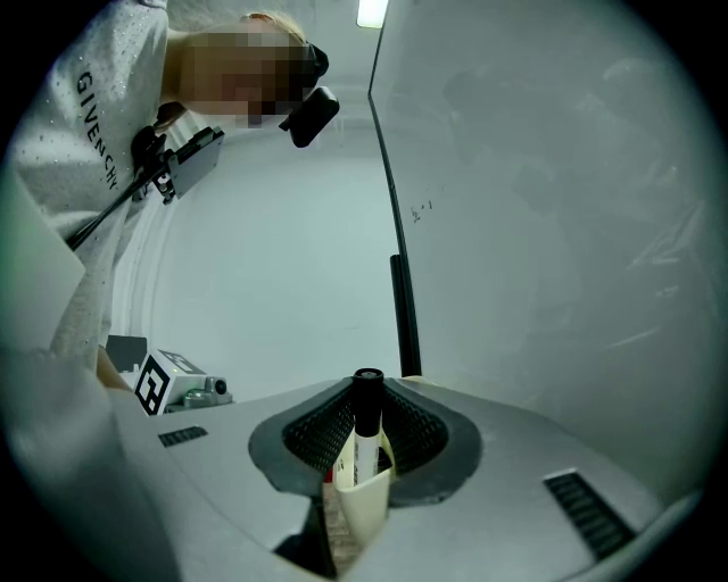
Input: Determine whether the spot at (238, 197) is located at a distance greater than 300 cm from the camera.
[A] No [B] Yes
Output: [A]
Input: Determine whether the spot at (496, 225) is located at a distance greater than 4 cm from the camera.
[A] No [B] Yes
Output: [B]
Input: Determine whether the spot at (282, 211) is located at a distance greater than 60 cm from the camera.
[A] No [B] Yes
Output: [B]
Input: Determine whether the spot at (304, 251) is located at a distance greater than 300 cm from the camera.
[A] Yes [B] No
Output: [B]
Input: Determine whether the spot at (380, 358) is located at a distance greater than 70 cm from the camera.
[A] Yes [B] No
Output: [A]
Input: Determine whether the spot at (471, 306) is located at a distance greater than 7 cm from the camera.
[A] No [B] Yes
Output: [B]
